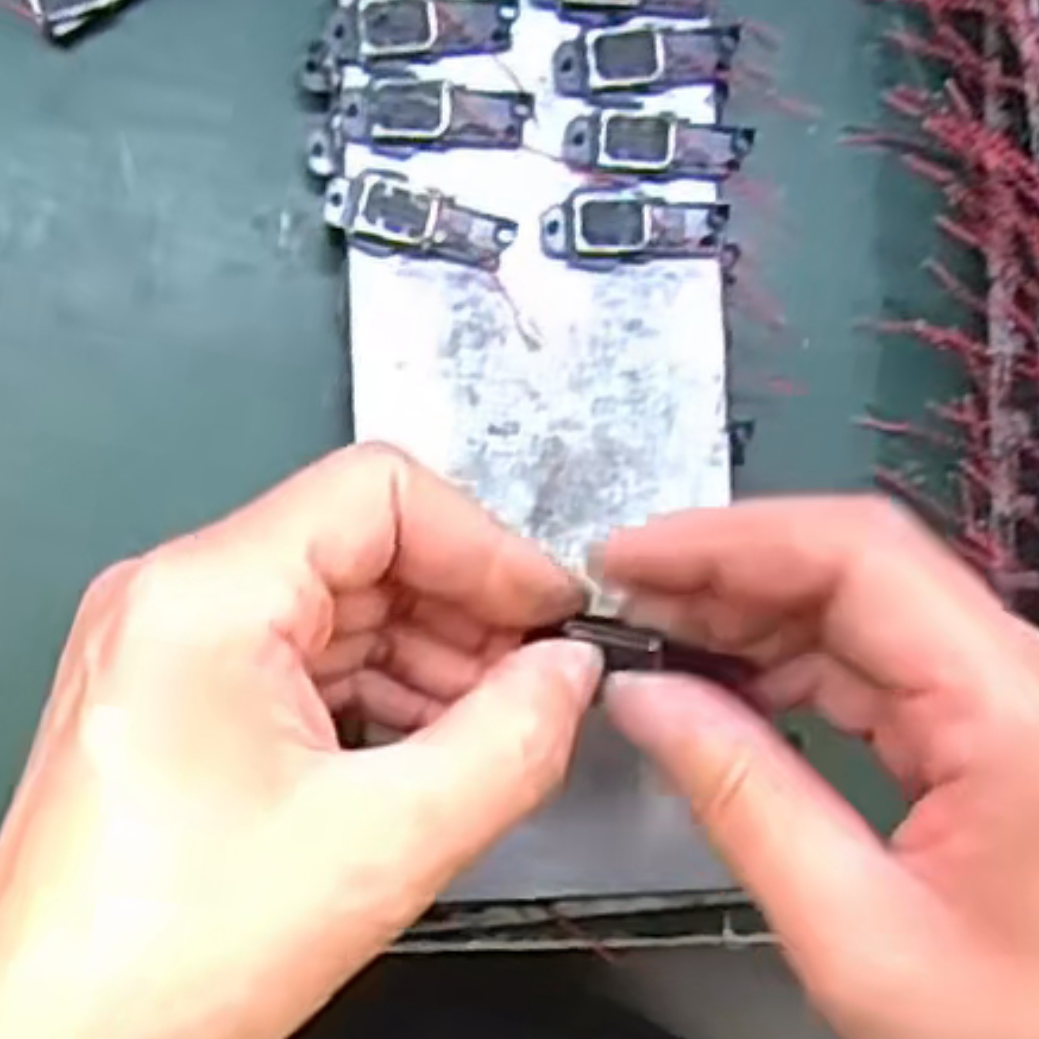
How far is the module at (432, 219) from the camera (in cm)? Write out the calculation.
Edges: (326, 189), (503, 253)
Physical size ~ 4.0 cm
Size in the image = sqrt((503 - 326)**2 + (253 - 189)**2) = 188 px
Focal length ~ 1370 px
Depth = focal length * physical size / size in the image = 1370 * 4.0 / 188 = 29.1 cm
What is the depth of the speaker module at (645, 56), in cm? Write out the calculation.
Edges: (552, 63), (734, 54)
Physical size ~ 3.9 cm
Size in the image = sqrt((734 - 552)**2 + (63 - 54)**2) = 182 px
Depth = focal length * physical size / size in the image = 1370 * 3.9 / 182 = 29.4 cm
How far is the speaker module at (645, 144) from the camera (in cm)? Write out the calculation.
Edges: (562, 139), (751, 149)
Physical size ~ 4.0 cm
Size in the image = sqrt((751 - 562)**2 + (149 - 139)**2) = 189 px
Depth = focal length * physical size / size in the image = 1370 * 4.0 / 189 = 29.0 cm
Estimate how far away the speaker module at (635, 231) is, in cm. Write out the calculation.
Edges: (540, 226), (726, 226)
Physical size ~ 4.0 cm
Size in the image = 726 - 540 = 186 px
Depth = focal length * physical size / size in the image = 1370 * 4.0 / 186 = 29.5 cm
